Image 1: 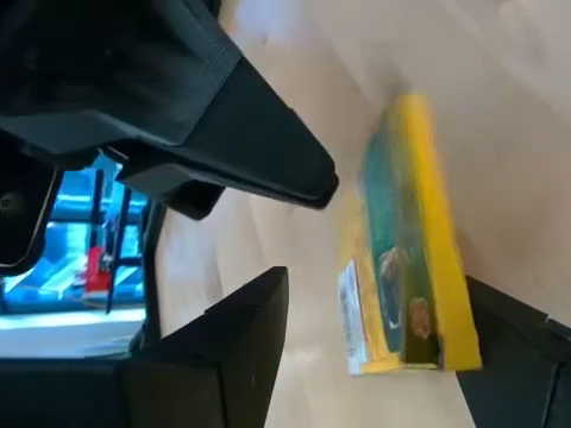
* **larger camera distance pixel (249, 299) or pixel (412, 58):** pixel (412, 58)
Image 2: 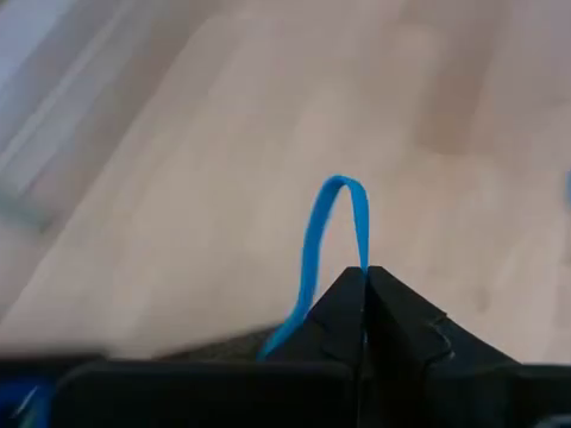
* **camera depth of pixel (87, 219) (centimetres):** 33
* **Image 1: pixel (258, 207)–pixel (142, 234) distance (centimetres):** 48
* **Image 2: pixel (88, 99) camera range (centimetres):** 38
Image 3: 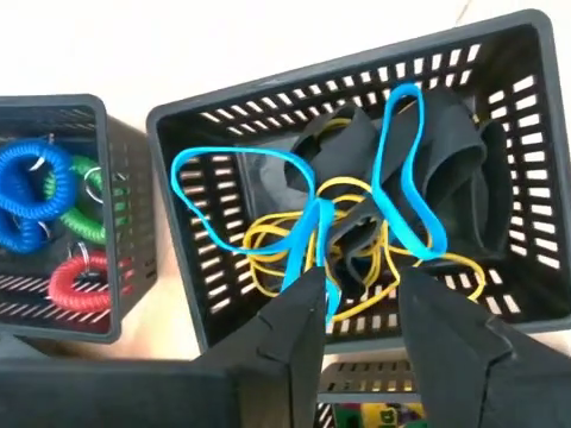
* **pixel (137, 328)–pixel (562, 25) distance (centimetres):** 28
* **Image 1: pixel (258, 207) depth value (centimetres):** 30
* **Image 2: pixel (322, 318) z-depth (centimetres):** 7
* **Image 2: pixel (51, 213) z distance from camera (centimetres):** 34
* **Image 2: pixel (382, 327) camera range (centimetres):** 8
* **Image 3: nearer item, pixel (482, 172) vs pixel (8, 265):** pixel (482, 172)
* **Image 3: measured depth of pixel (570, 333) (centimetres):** 18
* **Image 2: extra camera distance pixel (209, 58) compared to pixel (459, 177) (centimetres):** 8
